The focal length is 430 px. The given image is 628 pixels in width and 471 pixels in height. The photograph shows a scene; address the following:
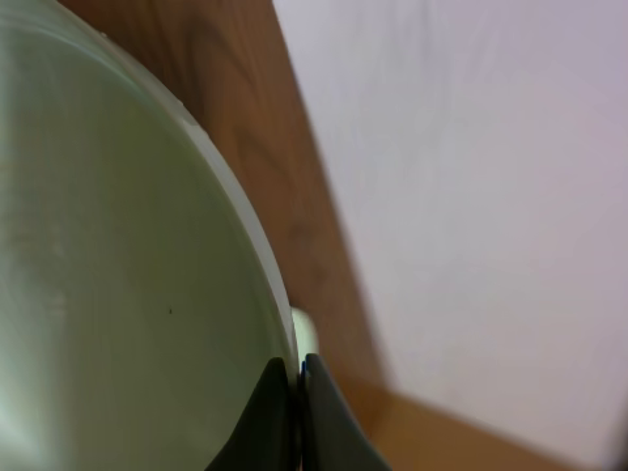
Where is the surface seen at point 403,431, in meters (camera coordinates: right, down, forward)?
(0.175, 0.384, 0.846)

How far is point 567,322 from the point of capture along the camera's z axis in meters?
0.505

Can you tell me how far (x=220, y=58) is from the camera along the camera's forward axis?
36.0 cm

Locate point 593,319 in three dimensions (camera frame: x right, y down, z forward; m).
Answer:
(0.306, 0.093, 0.486)

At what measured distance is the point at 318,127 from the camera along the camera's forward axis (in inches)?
18.81

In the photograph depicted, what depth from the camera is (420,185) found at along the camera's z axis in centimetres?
46.2

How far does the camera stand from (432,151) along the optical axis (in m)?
0.425

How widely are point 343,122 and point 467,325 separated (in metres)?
0.338

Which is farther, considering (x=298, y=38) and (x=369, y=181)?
(x=369, y=181)

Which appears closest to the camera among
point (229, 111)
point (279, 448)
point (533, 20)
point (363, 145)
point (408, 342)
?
point (279, 448)

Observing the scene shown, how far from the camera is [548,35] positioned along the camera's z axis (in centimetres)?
30.7

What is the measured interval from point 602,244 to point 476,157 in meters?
0.142

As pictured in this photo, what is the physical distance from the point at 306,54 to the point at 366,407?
65.5 centimetres

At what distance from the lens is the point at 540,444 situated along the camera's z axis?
74.0 cm

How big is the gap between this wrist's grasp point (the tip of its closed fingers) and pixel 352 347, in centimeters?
63.7

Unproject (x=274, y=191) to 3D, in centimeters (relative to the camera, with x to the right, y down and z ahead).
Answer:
(-4.4, -4.7, 45.7)

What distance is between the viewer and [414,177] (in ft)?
1.507

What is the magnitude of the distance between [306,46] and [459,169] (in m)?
0.191

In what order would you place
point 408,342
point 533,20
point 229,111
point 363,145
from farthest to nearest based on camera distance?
point 408,342, point 363,145, point 229,111, point 533,20

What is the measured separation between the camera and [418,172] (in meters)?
0.452

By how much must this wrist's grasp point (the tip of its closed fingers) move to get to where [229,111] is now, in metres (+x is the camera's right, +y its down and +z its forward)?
(-0.070, -0.147, 0.286)

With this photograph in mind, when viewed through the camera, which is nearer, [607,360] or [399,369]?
[607,360]

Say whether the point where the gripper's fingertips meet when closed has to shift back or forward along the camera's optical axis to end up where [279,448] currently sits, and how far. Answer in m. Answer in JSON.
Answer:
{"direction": "back", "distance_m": 0.033}

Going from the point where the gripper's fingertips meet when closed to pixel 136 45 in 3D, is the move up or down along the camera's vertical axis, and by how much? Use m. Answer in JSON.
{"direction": "up", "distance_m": 0.170}

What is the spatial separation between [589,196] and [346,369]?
1.468 ft

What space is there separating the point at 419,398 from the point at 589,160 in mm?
624

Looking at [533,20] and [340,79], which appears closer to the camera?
[533,20]
